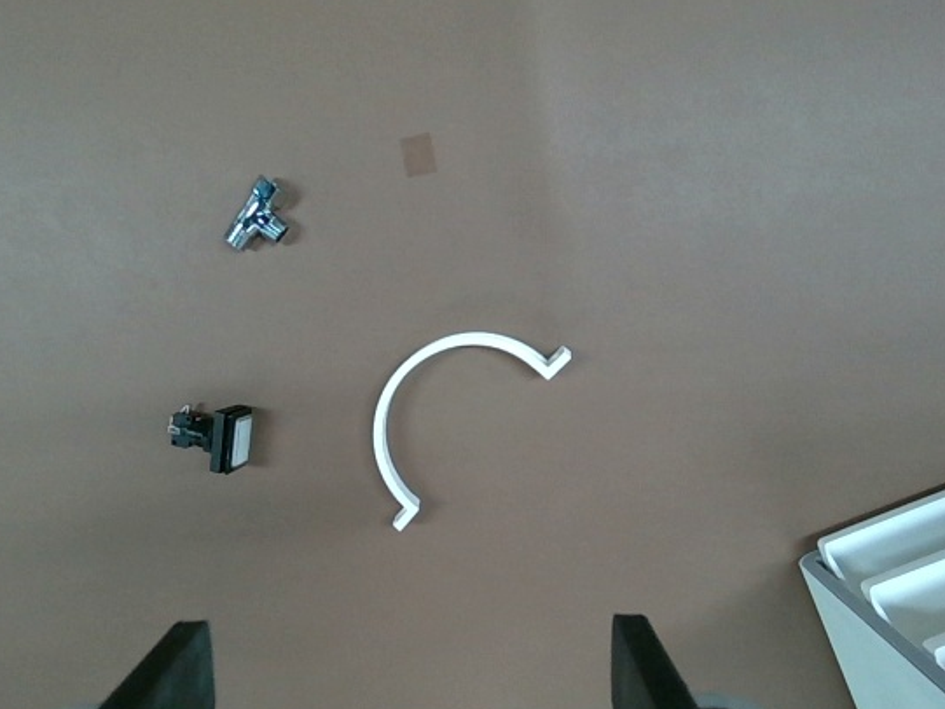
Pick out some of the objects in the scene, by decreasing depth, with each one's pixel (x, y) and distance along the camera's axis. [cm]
- white curved plastic hook: [409, 502]; 54.2 cm
- black electrical connector: [224, 433]; 52.4 cm

